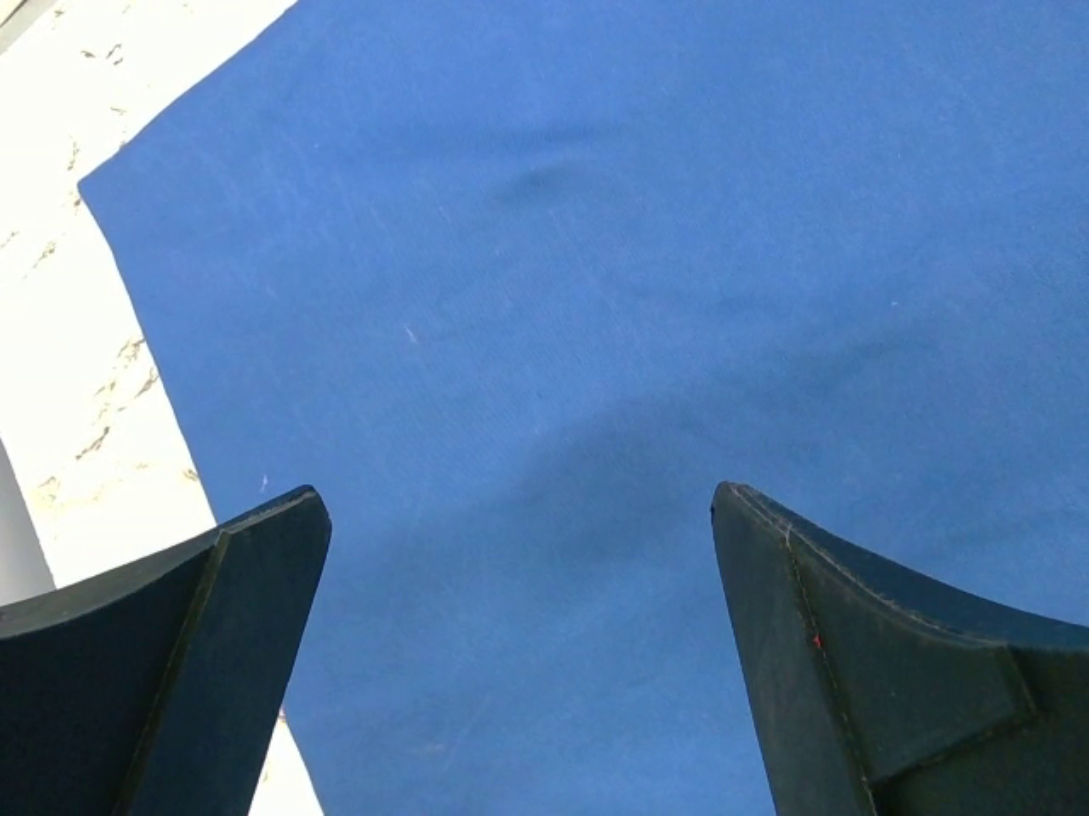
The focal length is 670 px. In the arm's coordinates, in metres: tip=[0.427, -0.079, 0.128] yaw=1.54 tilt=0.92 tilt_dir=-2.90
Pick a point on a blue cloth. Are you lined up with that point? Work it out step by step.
Blue cloth: at (513, 272)
Going straight down, the gripper lands at: (621, 466)
Gap right in the image ≈ -0.041 m
Gap up in the image ≈ 0.074 m
Image right, in the arm's axes = (cos(yaw), sin(yaw)) = (cos(1.54), sin(1.54)) = (0.031, 1.000)
Image up, in the arm's axes = (-sin(yaw), cos(yaw)) = (-1.000, 0.031)
Move = gap right · image right + gap up · image up = -0.041 · (0.031, 1.000) + 0.074 · (-1.000, 0.031) = (-0.075, -0.039) m
Target = tip + move = (0.427, -0.079) + (-0.075, -0.039) = (0.352, -0.118) m
Distance to move = √((-0.075)² + (-0.039)²) = 0.085 m
Lined up (within 0.02 m)? 0.085 ≥ 0.02, so no
